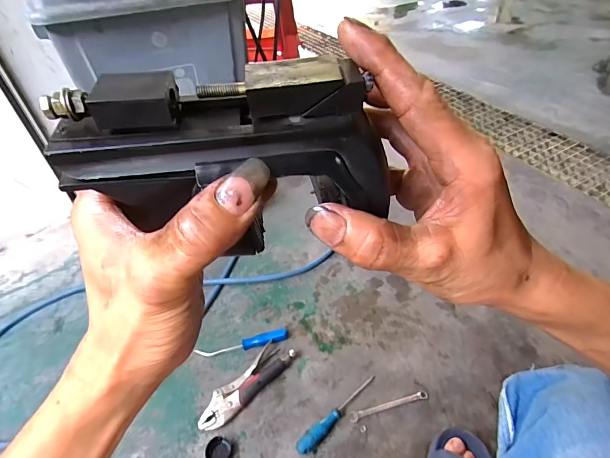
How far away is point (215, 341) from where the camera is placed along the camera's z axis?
866 mm

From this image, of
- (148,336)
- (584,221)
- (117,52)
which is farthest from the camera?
(584,221)

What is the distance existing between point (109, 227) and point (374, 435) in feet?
2.17

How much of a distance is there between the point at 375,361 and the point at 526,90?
1.42 metres

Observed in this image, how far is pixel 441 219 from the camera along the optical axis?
17.8 cm

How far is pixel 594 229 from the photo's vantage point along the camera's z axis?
978 millimetres

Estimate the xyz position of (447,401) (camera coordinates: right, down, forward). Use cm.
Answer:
(27.4, 33.2, 71.3)

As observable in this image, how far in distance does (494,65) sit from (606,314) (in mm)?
1895

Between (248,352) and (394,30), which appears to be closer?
(248,352)

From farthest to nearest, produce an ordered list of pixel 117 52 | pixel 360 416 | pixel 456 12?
pixel 456 12 > pixel 117 52 > pixel 360 416

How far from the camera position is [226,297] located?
37.34 inches

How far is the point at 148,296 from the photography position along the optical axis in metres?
0.17

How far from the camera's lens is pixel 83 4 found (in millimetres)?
728

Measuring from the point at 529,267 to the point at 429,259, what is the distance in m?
0.06

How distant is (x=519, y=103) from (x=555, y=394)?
1.65 metres

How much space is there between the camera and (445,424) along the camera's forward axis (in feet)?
2.23

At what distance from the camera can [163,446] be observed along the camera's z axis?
71.4 cm

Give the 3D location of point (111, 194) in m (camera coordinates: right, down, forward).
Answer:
(-0.087, -0.016, 0.180)

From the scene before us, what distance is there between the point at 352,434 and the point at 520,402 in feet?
1.41

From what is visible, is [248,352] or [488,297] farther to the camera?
[248,352]

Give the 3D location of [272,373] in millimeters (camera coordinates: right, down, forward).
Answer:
(-64, 293, 777)

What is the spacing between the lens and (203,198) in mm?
158
